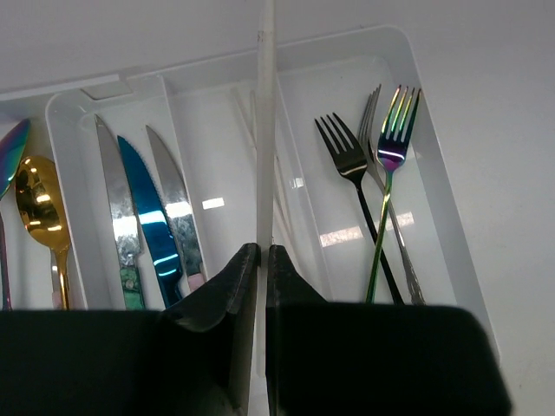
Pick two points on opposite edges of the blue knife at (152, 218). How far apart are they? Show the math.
Actual size ~ 1.9 cm
Edges: (140, 222), (165, 215)
Size in the image = sqrt((165 - 140)**2 + (222 - 215)**2) = 26 px
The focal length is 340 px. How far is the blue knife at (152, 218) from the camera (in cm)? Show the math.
Distance = focal length * actual size / size in the image = 340 * 1.9 / 26 = 24.8 cm
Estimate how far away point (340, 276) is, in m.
0.260
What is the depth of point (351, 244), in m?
0.263
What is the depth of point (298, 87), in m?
0.273
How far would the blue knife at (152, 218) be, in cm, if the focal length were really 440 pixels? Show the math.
Distance = focal length * actual size / size in the image = 440 * 1.9 / 26 = 32.2 cm
